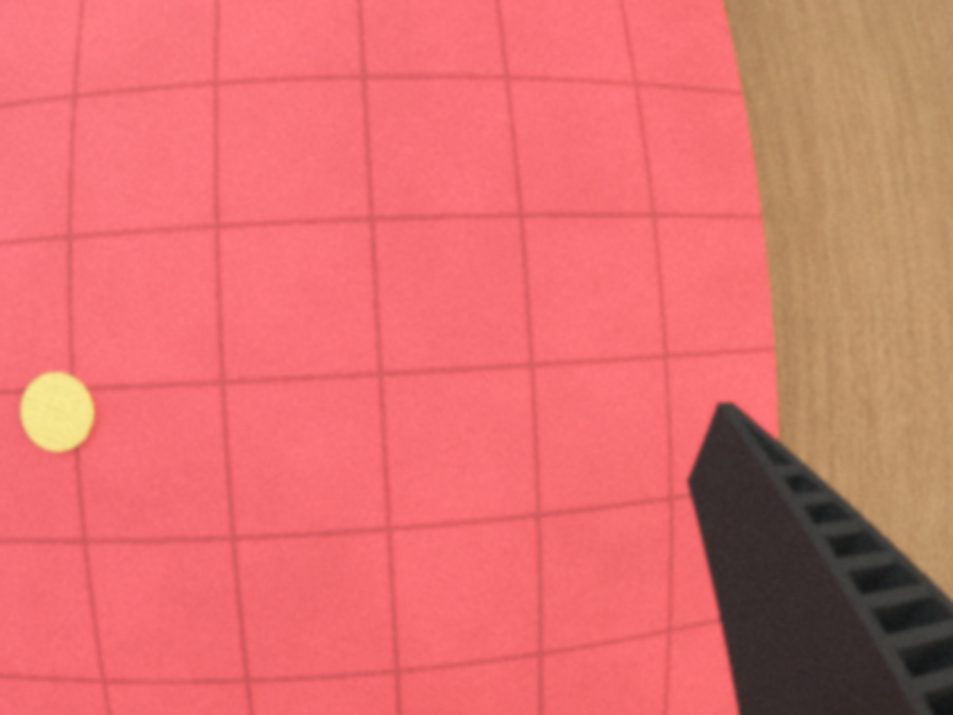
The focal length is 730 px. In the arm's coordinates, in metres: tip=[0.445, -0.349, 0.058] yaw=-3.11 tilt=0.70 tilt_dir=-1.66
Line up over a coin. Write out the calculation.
Coin: at (57, 411)
Where the gripper would land if lowered straight down: (309, 409)
Offset right in the image ~ -0.076 m
Offset up in the image ~ -0.002 m
Image right, in the arm's axes = (cos(yaw), sin(yaw)) = (cos(-3.11), sin(-3.11)) = (-1.000, -0.032)
Image up, in the arm's axes = (-sin(yaw), cos(yaw)) = (0.032, -1.000)
Move = offset right * image right + offset up * image up = -0.076 * (-1.000, -0.032) + (-0.002) * (0.032, -1.000) = (0.076, 0.004) m
Goal = tip + move = (0.445, -0.349) + (0.076, 0.004) = (0.521, -0.345) m
Distance to move = sqrt(0.076**2 + 0.004**2) = 0.076 m
Lined up already (within 0.02 m)? 0.076 >= 0.02, so no
